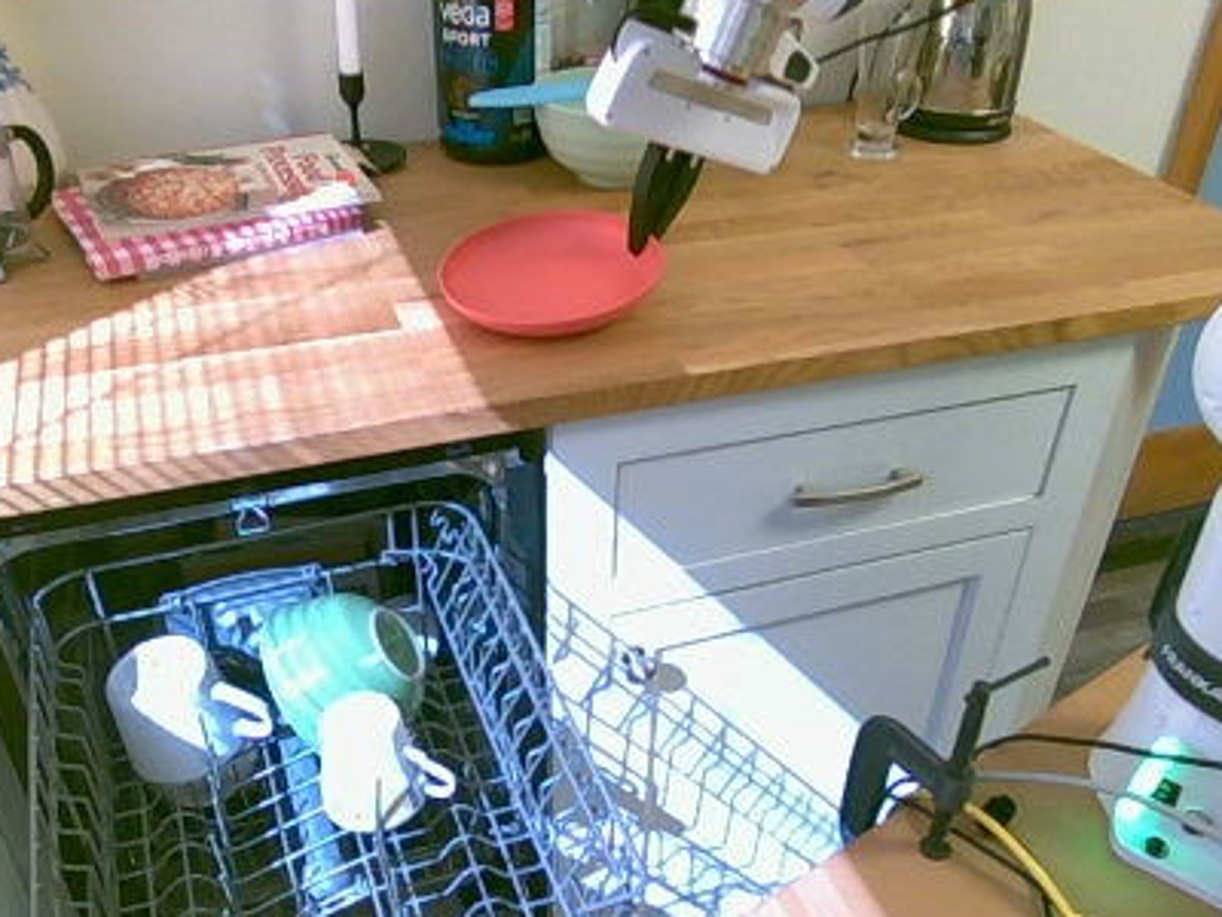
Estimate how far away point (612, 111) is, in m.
0.936
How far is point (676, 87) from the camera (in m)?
0.955
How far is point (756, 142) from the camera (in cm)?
102.5
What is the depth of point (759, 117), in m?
1.011
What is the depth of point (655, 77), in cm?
94.0
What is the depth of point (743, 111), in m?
1.000
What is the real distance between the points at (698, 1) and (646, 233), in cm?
18.8
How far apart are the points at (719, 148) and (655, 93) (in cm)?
9.0
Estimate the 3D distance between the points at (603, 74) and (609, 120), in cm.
3.4
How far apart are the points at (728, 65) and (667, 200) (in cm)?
12.0
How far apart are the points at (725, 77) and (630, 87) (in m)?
0.083
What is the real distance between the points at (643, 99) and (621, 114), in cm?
2.1
